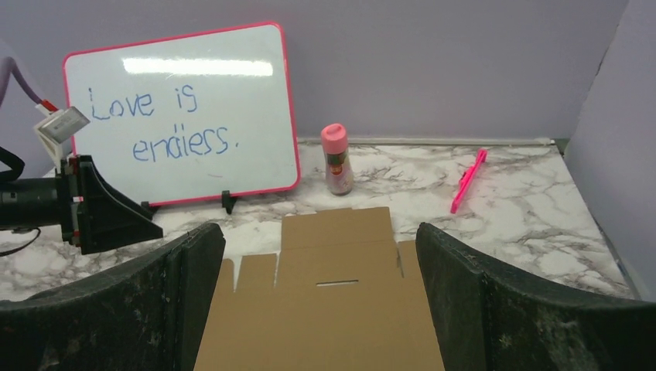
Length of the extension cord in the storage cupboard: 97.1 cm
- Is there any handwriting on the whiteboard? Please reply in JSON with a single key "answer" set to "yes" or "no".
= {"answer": "yes"}
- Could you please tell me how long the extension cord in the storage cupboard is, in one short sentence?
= The extension cord is 97.1 cm long.
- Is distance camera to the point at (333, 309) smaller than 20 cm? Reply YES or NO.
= NO
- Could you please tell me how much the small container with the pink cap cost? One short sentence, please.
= I can't tell its price from the photo.
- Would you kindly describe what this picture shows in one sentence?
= A marble-patterned table holds a whiteboard with blue handwriting, a small container with a pink cap, a slim bright pink object and a brown cardboard piece, with a black robot gripper at the left and dark gripper fingers in the foreground.
